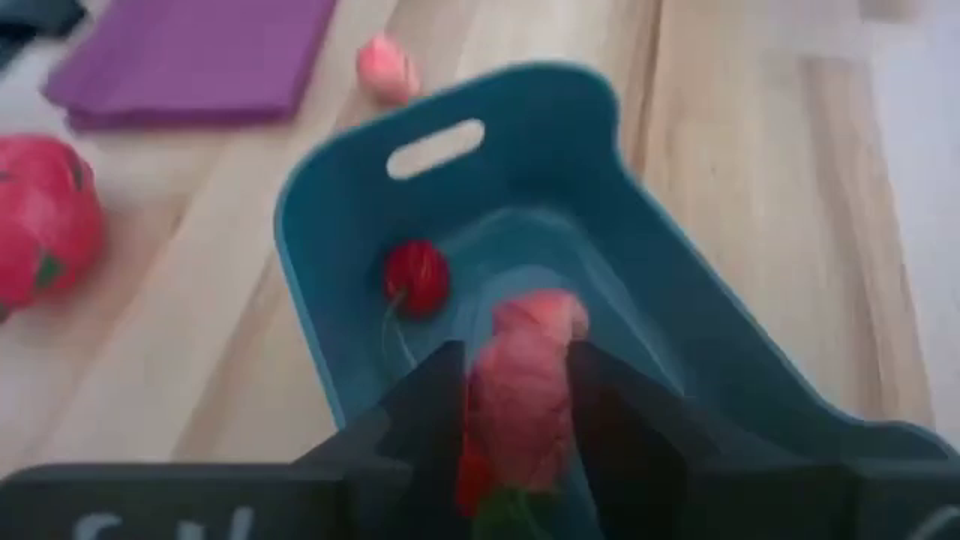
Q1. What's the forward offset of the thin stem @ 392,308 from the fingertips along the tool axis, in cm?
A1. About 5.8 centimeters, forward only.

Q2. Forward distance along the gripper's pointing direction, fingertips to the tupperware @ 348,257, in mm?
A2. 52 millimeters more.

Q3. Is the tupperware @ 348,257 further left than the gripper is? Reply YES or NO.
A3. YES

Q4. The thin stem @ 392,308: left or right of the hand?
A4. Going by the photo, left.

